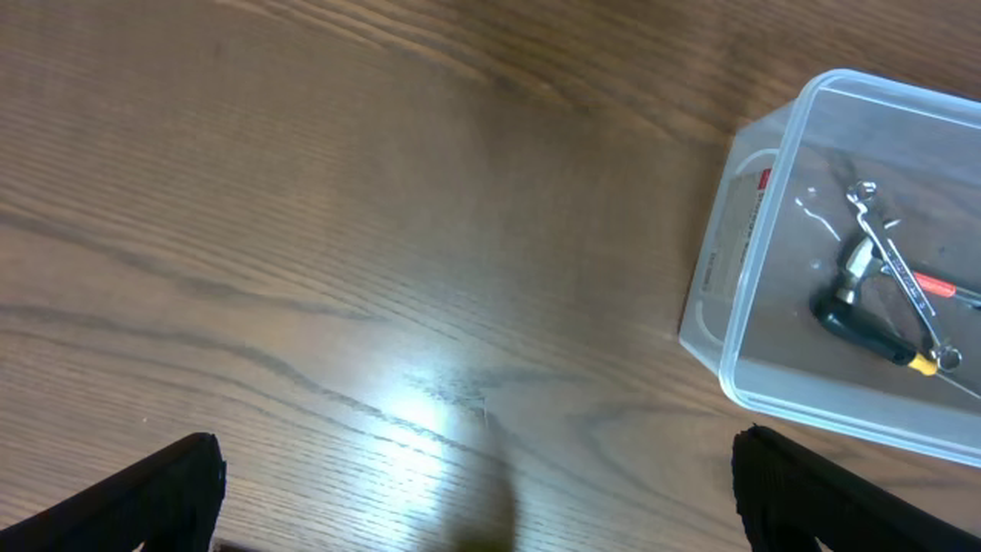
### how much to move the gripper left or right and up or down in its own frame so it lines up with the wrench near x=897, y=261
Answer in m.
0.293 m right; 0.075 m down

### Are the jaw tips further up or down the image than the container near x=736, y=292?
Down

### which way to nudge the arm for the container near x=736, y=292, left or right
Right

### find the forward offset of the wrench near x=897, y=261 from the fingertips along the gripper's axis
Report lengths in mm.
256 mm

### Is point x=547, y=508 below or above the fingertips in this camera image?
Below

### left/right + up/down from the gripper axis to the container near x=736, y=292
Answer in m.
0.128 m right; 0.050 m down

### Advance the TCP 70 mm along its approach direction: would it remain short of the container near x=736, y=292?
Yes

